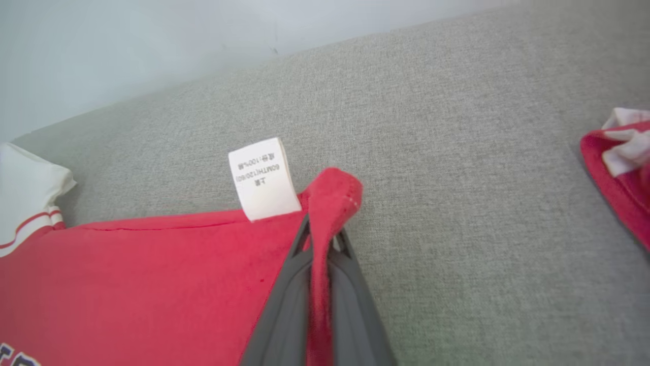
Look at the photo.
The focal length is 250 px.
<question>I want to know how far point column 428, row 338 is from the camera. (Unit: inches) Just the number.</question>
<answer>4.2</answer>
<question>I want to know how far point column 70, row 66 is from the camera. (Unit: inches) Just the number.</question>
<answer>19.0</answer>
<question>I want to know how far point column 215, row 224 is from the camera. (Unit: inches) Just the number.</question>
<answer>5.8</answer>
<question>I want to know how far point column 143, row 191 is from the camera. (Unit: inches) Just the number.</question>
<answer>7.7</answer>
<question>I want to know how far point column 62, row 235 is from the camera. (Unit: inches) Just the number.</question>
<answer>6.7</answer>
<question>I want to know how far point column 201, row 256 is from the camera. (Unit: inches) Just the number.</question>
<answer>5.5</answer>
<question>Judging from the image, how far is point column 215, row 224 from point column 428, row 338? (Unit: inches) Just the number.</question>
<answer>4.9</answer>
